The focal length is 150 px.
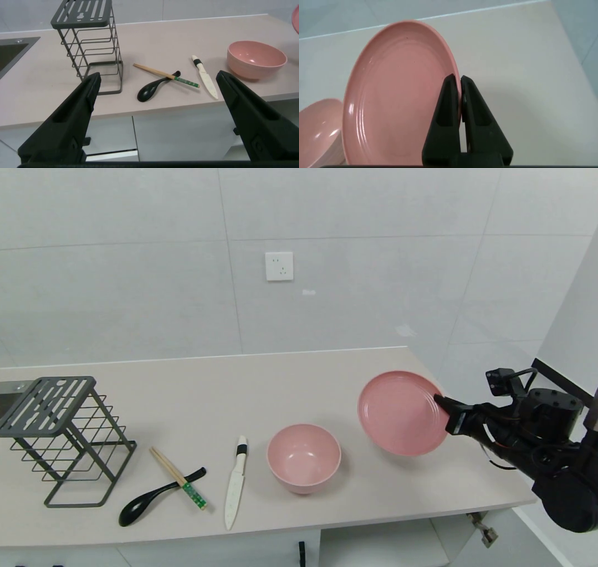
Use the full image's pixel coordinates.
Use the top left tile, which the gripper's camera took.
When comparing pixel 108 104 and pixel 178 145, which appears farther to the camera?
pixel 178 145

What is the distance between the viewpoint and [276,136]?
69 mm

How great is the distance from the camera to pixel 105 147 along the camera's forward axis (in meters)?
0.511

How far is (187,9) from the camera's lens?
0.811 m

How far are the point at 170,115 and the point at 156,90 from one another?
81mm

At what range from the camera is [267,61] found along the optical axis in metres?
0.468

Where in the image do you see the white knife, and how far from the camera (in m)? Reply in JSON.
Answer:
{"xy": [204, 76], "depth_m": 0.458}

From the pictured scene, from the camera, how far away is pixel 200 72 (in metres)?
0.475

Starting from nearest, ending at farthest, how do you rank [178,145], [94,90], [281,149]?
[281,149] → [94,90] → [178,145]

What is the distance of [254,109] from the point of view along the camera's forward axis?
85 mm

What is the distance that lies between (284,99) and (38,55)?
0.872 meters

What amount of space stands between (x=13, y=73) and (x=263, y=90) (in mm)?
788

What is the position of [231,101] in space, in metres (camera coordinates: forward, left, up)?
(0.106, -0.058, -0.011)

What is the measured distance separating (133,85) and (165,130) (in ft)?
0.569

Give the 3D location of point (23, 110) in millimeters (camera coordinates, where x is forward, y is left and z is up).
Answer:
(400, 328, -63)

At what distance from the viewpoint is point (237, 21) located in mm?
815

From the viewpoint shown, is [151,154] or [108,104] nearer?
[108,104]

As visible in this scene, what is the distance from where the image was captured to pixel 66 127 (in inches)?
2.94
